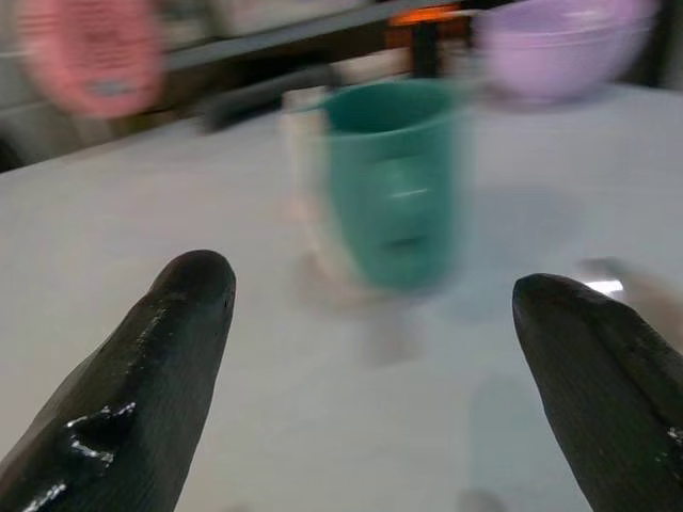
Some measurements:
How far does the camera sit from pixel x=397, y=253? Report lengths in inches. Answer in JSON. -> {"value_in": 7.7}
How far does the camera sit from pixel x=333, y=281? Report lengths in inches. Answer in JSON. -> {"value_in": 9.8}
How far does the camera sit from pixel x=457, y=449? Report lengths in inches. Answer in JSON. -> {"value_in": 6.2}
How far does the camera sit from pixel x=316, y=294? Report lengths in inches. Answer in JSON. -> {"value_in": 9.6}
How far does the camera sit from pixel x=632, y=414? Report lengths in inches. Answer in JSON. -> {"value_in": 2.4}
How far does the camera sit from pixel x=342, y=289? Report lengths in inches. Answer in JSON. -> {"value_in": 9.6}
